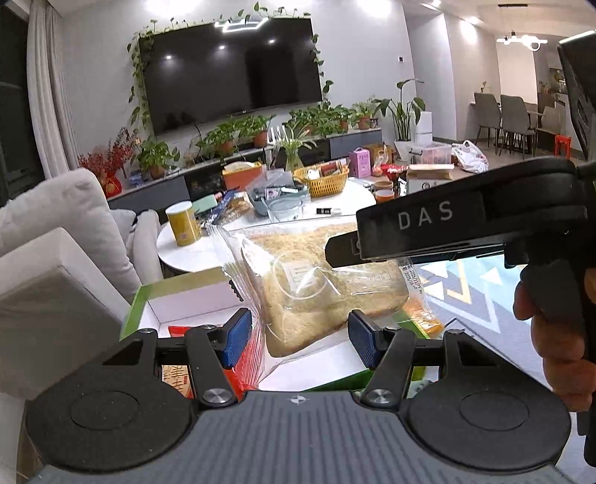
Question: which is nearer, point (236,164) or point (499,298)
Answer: In the depth comparison of point (236,164) and point (499,298), the closer one is point (499,298).

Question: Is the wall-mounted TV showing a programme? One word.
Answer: No

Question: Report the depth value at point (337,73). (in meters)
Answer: Along the camera's viewing axis, point (337,73) is 2.31 meters out.

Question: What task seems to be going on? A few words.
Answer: Moving a food packet with a gripper

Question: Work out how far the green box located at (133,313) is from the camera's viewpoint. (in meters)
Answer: The camera is separated from the green box located at (133,313) by 0.27 meters.

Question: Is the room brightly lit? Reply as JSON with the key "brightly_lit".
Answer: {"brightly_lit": true}

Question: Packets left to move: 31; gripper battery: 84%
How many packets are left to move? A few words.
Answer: 31 packets

